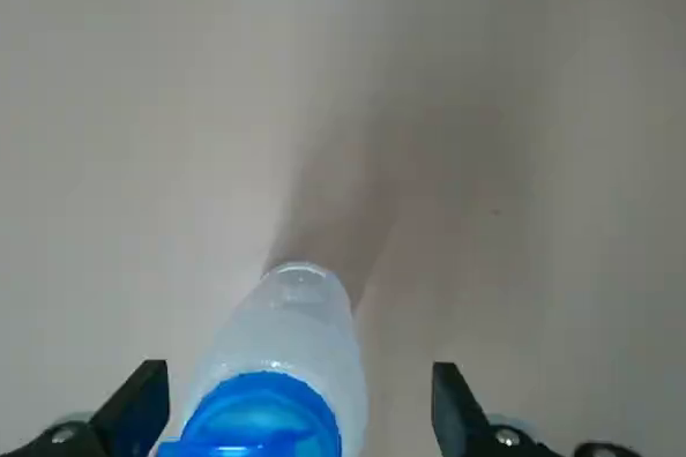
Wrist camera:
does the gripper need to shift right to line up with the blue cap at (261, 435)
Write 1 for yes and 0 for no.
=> 0
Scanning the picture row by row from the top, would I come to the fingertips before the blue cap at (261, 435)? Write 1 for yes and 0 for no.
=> 1
